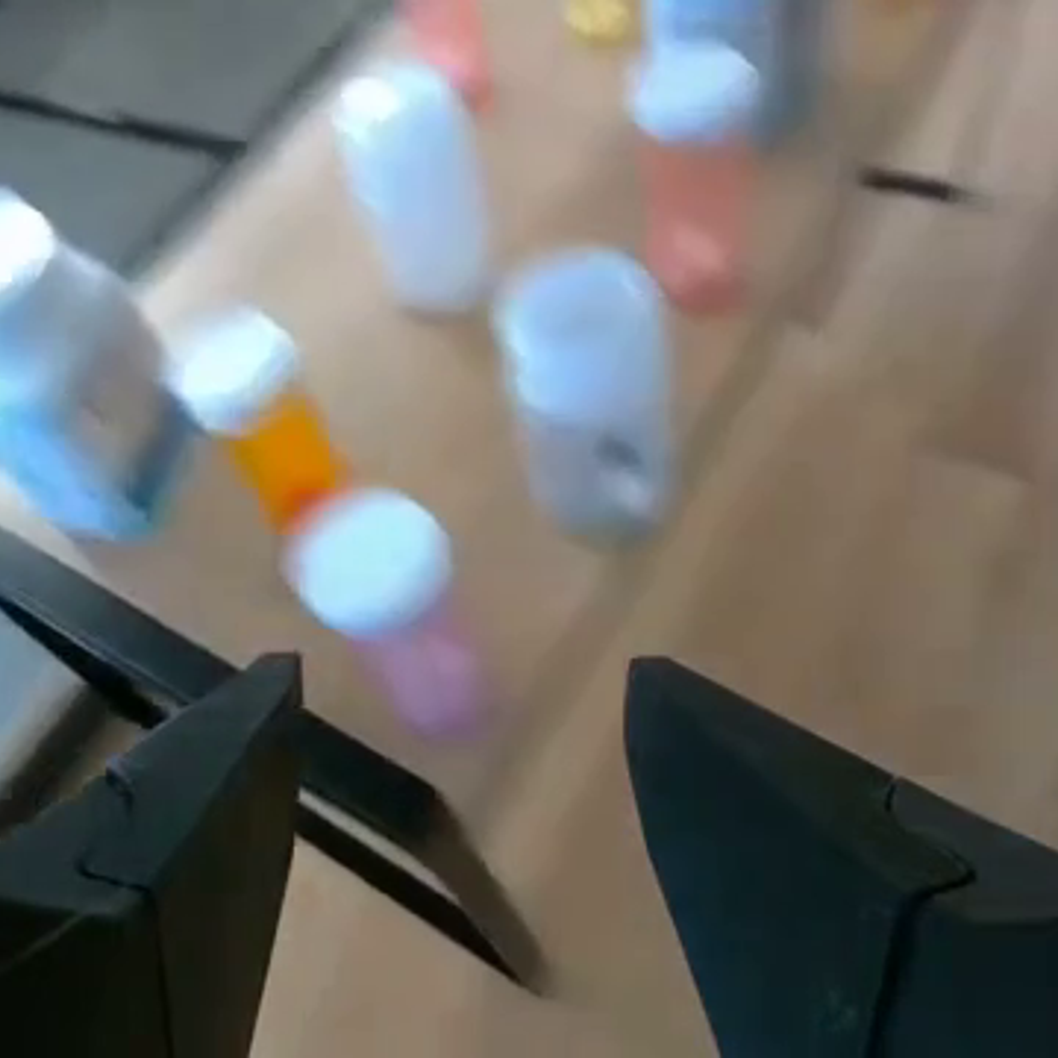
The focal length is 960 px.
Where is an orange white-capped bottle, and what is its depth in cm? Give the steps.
Pixel: (697, 77)
Opposite edges: (645, 176), (753, 176)
Apparent size = 753 − 645 = 108 px
True size ≈ 2.7 cm
Depth = focal length × true size ÷ apparent size = 960 × 2.7 ÷ 108 = 24.0 cm
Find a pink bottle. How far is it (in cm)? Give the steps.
Pixel: (371, 553)
Opposite edges: (359, 649), (450, 571)
Apparent size = √((450 − 359)² + (649 − 571)²) = 120 px
True size ≈ 2.1 cm
Depth = focal length × true size ÷ apparent size = 960 × 2.1 ÷ 120 = 16.8 cm
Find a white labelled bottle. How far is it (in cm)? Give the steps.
Pixel: (404, 121)
Opposite edges: (388, 65), (450, 313)
Apparent size = √((450 − 388)² + (313 − 65)²) = 256 px
True size ≈ 6.8 cm
Depth = focal length × true size ÷ apparent size = 960 × 6.8 ÷ 256 = 25.5 cm
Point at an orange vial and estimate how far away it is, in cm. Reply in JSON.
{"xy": [233, 377], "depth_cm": 20.0}
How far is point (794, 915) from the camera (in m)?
0.07
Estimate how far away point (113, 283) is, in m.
0.23
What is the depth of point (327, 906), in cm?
34.8
